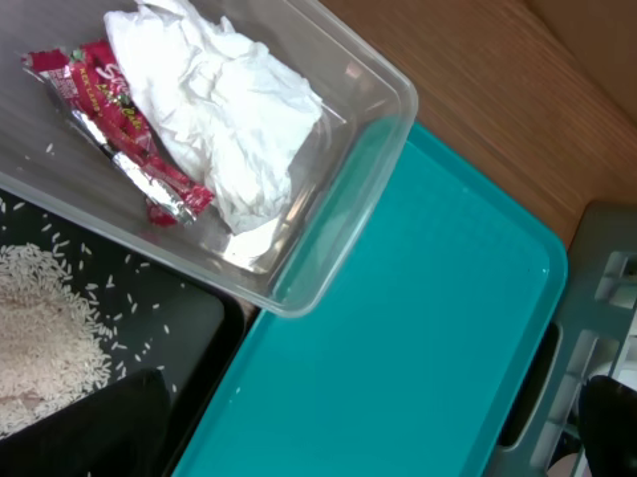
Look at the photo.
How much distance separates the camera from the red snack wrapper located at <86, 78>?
The red snack wrapper located at <86, 78> has a depth from the camera of 27.2 centimeters.
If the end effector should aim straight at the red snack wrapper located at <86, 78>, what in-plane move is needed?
In the plane perpendicular to the gripper's axis, the tool must move to align with the red snack wrapper located at <86, 78> by 18.4 centimeters to the left and 4.5 centimeters up.
